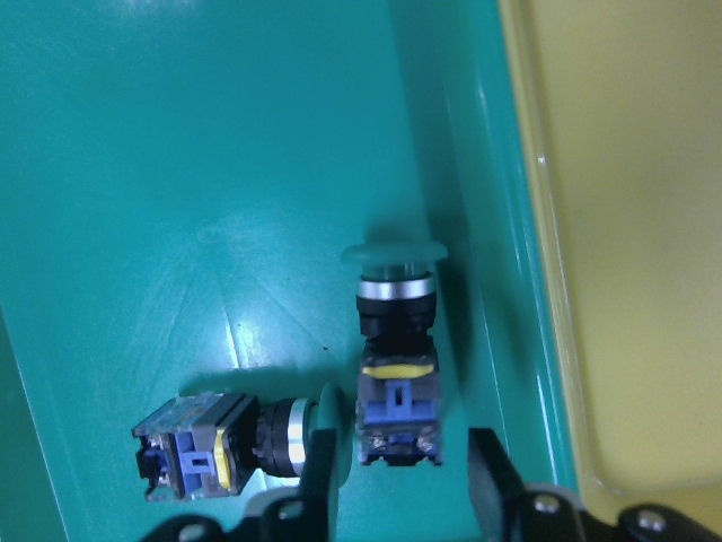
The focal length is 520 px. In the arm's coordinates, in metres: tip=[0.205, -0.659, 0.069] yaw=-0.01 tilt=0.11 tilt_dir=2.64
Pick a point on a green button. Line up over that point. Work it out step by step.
Green button: pixel (395, 363)
Going straight down, the gripper lands at: (404, 432)
Error right in the image ≈ -0.003 m
Error up in the image ≈ 0.025 m
Image right, in the arm's axes = (cos(yaw), sin(yaw)) = (cos(-0.01), sin(-0.01)) = (1.000, -0.010)
Image up, in the arm's axes = (-sin(yaw), cos(yaw)) = (0.010, 1.000)
Move = error right × image right + error up × image up = -0.003 × (1.000, -0.010) + 0.025 × (0.010, 1.000) = (-0.003, 0.025) m
Target = tip + move = (0.205, -0.659) + (-0.003, 0.025) = (0.202, -0.634) m
Length of the move = √((-0.003)² + 0.025²) = 0.025 m
Lined up before moving (within 0.02 m)? 0.025 ≥ 0.02, so no
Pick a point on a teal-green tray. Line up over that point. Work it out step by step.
Teal-green tray: pixel (169, 134)
Going straight down, the gripper lands at: (404, 432)
Error right in the image ≈ -0.096 m
Error up in the image ≈ 0.113 m
Image right, in the arm's axes = (cos(yaw), sin(yaw)) = (cos(-0.01), sin(-0.01)) = (1.000, -0.010)
Image up, in the arm's axes = (-sin(yaw), cos(yaw)) = (0.010, 1.000)
Move = error right × image right + error up × image up = -0.096 × (1.000, -0.010) + 0.113 × (0.010, 1.000) = (-0.095, 0.114) m
Target = tip + move = (0.205, -0.659) + (-0.095, 0.114) = (0.110, -0.545) m
Length of the move = √((-0.095)² + 0.114²) = 0.148 m
Lined up before moving (within 0.02 m)? 0.148 ≥ 0.02, so no
